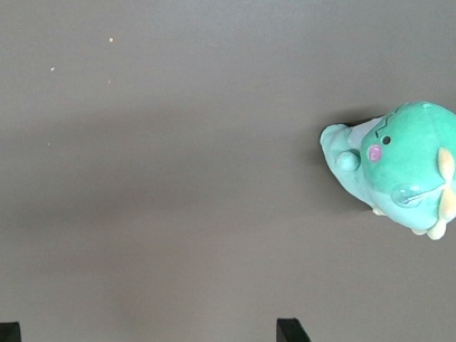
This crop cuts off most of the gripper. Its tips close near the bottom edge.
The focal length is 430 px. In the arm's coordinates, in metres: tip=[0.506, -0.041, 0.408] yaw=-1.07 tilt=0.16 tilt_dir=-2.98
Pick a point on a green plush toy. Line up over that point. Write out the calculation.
Green plush toy: pixel (410, 162)
Where the gripper would land: (183, 132)
Offset right in the image ~ 0.210 m
Offset up in the image ~ 0.002 m
Image right, in the arm's axes = (cos(yaw), sin(yaw)) = (cos(-1.07), sin(-1.07)) = (0.480, -0.877)
Image up, in the arm's axes = (-sin(yaw), cos(yaw)) = (0.877, 0.480)
Move = offset right * image right + offset up * image up = 0.210 * (0.480, -0.877) + 0.002 * (0.877, 0.480) = (0.103, -0.183) m
Goal = tip + move = (0.506, -0.041) + (0.103, -0.183) = (0.609, -0.224) m
Distance to move = sqrt(0.103**2 + (-0.183)**2) = 0.210 m
Lined up before the move (within 0.02 m)? 0.210 >= 0.02, so no
